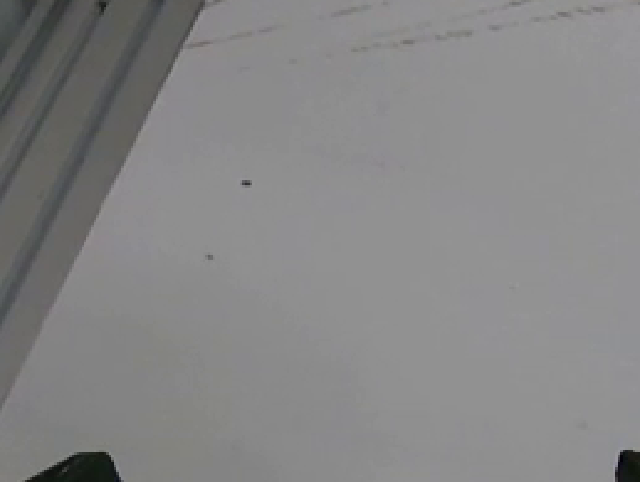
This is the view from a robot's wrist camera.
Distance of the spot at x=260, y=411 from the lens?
42.1 centimetres

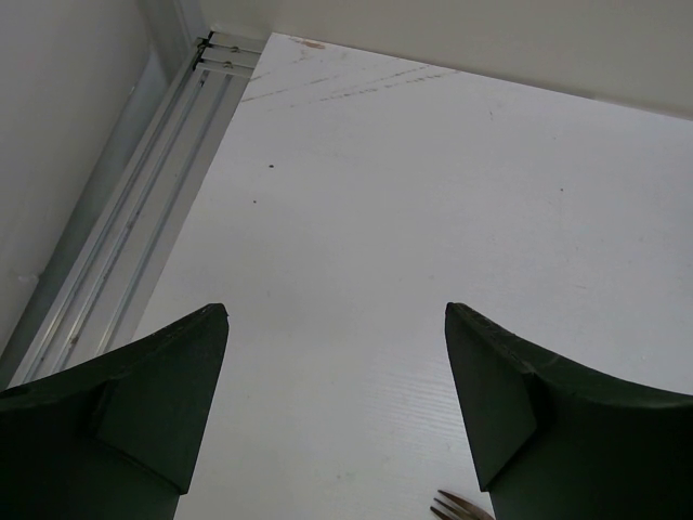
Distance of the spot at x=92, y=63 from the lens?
46.9 centimetres

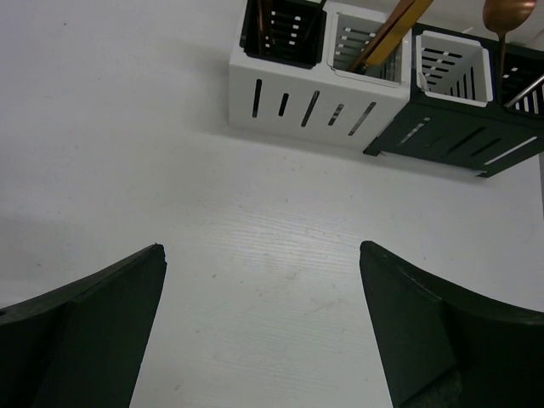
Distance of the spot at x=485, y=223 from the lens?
45.9 centimetres

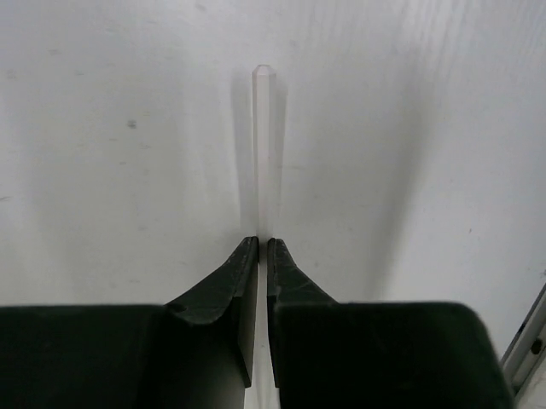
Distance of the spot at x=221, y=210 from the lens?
15.6 centimetres

